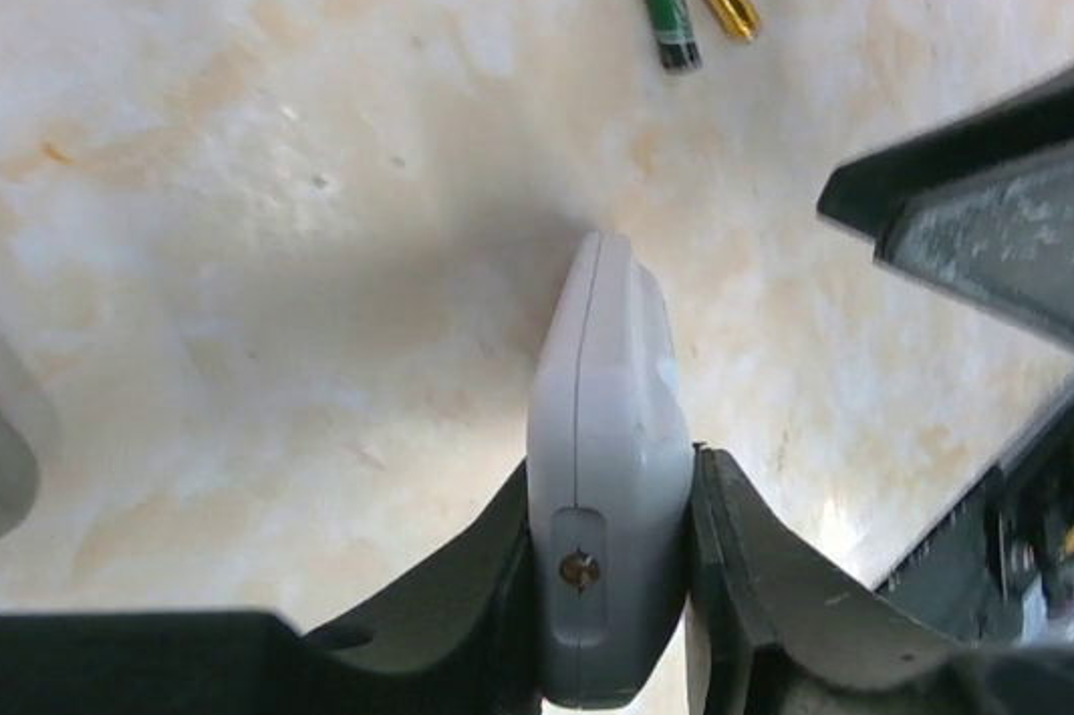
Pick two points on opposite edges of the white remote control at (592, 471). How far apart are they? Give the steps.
True size ≈ 2.1 cm
Endpoints: (528, 471), (690, 471)
Size in pixels = 690 - 528 = 162 px
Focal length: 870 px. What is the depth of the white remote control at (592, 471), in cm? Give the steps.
Depth = focal length · true size / size in pixels = 870 · 2.1 / 162 = 11.3 cm
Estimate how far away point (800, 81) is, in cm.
28.1
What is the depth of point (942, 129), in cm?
19.1
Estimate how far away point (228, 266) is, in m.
0.169
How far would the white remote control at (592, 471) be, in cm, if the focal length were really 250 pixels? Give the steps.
Depth = focal length · true size / size in pixels = 250 · 2.1 / 162 = 3.2 cm
